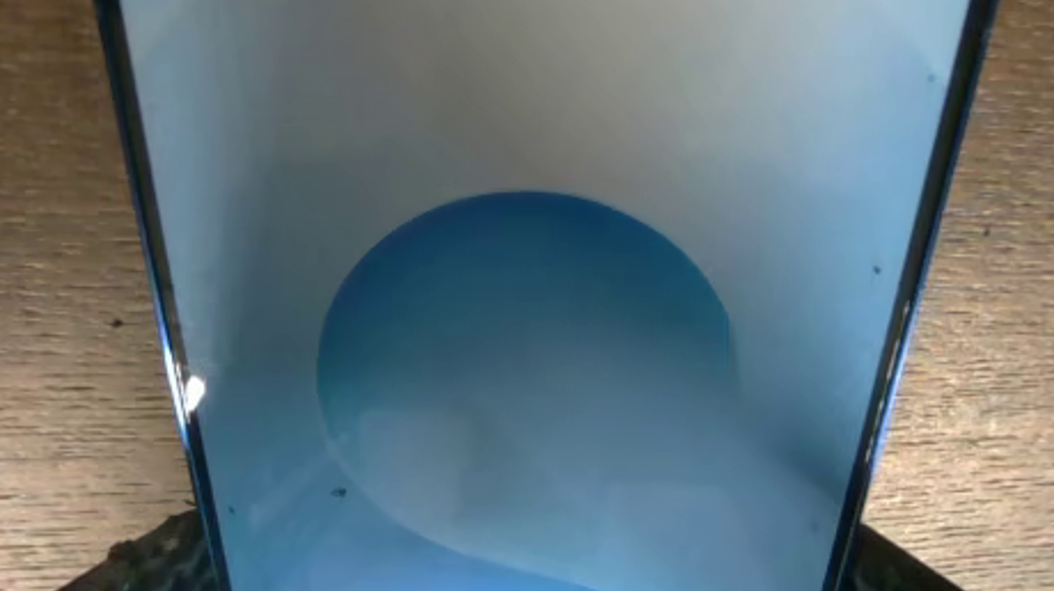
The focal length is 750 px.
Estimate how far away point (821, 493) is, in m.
0.081
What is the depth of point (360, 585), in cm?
8.8
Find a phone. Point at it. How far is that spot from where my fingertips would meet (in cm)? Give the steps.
Where the fingertips would meet: at (532, 558), depth ≈ 9.5 cm
Phone: at (546, 117), depth ≈ 6.5 cm
Forward = object depth - fingertip depth = 6.5 - 9.5 = -3.0 cm
Right of the fingertips ≈ 0.2 cm
Down from the fingertips ≈ -4.9 cm
Distance = √(forward² + right² + down²) = √((-3.0)² + 0.2² + (-4.9)²) = 5.7 cm
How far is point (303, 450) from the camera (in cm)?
7.9
